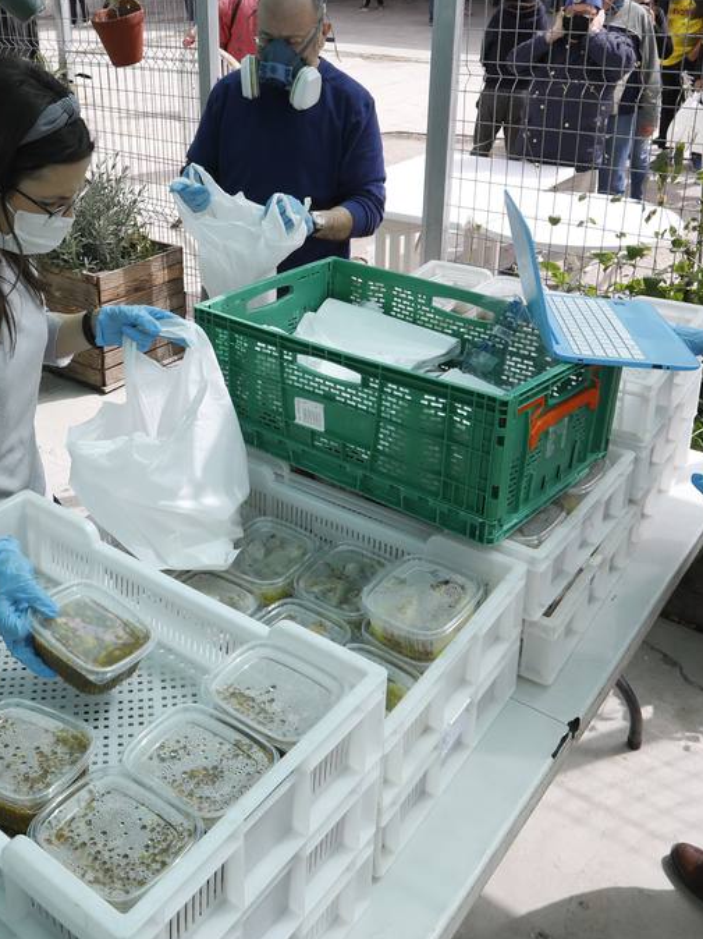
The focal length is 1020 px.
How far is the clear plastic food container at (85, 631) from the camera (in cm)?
150.8
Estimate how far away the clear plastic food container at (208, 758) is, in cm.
134.8
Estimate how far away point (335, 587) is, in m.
1.901
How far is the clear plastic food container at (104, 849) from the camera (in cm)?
124.4
